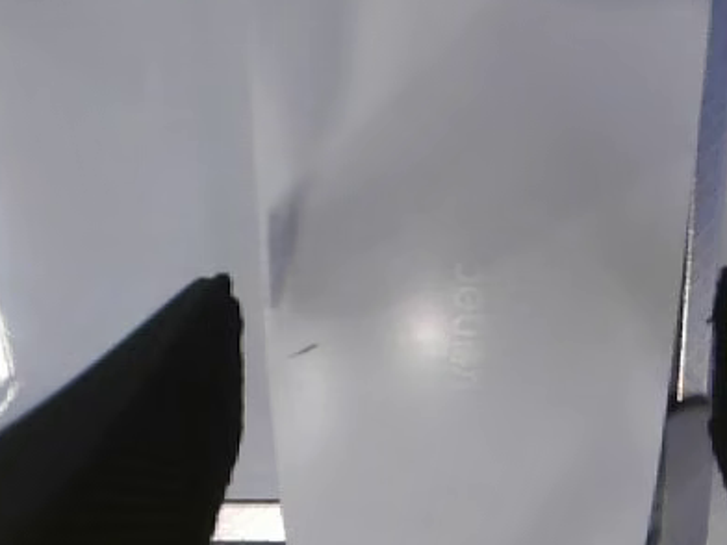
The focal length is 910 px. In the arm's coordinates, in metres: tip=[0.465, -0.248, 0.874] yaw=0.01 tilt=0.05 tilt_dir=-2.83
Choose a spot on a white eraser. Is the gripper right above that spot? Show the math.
White eraser: at (477, 195)
Spot straight below the gripper: (474, 277)
Gap right in the image: about 0.000 m
Gap up in the image: about 0.013 m
Image right, in the arm's axes = (cos(yaw), sin(yaw)) = (cos(0.01), sin(0.01)) = (1.000, 0.010)
Image up, in the arm's axes = (-sin(yaw), cos(yaw)) = (-0.010, 1.000)
Move = gap right * image right + gap up * image up = 0.000 * (1.000, 0.010) + 0.013 * (-0.010, 1.000) = (0.000, 0.013) m
New position = tip + move = (0.465, -0.248) + (0.000, 0.013) = (0.465, -0.235) m
Length of the move = sqrt(0.000^2 + 0.013^2) = 0.013 m
Lined up (within 0.02 m)? 0.013 < 0.02, so yes
